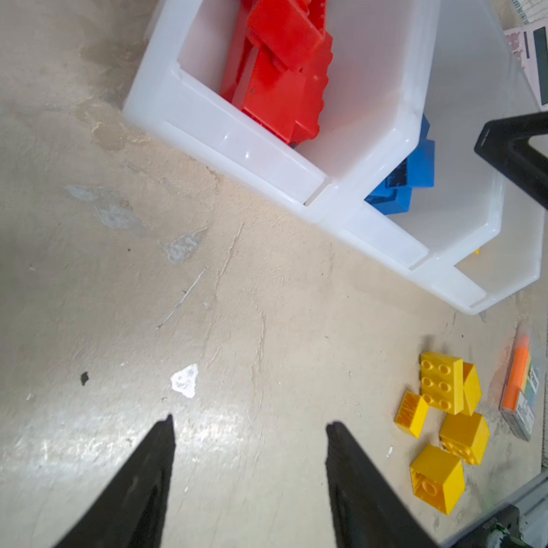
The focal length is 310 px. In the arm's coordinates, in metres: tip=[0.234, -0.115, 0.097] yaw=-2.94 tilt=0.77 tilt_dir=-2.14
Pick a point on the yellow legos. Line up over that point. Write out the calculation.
Yellow legos: at (445, 388)
Spot straight below the gripper: (156, 375)
Error right in the picture ≈ 0.273 m
Error up in the picture ≈ -0.050 m
Picture right, in the arm's axes = (cos(yaw), sin(yaw)) = (cos(-2.94), sin(-2.94)) = (-0.980, -0.200)
Picture up, in the arm's axes = (-sin(yaw), cos(yaw)) = (0.200, -0.980)
Move = error right · picture right + error up · picture up = 0.273 · (-0.980, -0.200) + (-0.050) · (0.200, -0.980) = (-0.278, -0.006) m
New position = tip + move = (0.234, -0.115) + (-0.278, -0.006) = (-0.044, -0.121) m
Length of the move = √((-0.278)² + (-0.006)²) = 0.278 m
Lined up before moving (within 0.02 m)? 0.278 ≥ 0.02, so no
